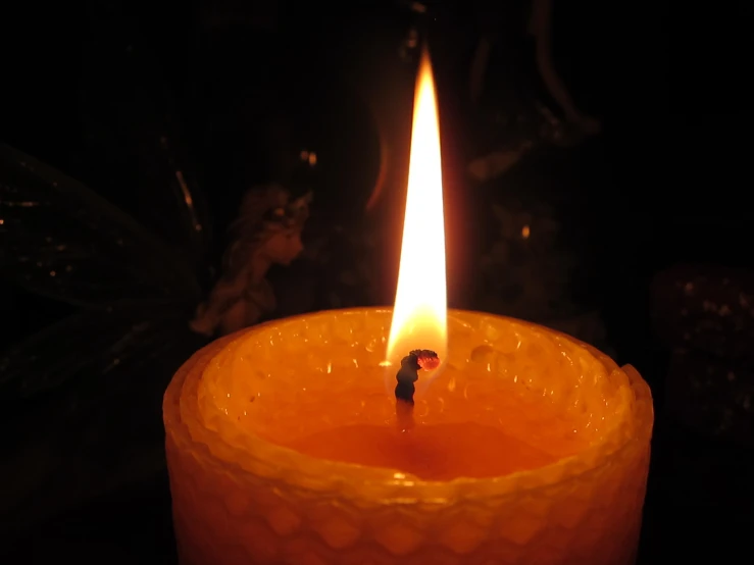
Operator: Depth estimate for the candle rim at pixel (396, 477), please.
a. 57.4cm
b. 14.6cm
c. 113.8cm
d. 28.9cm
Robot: b
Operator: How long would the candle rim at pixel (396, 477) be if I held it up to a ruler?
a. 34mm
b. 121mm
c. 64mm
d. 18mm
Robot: c
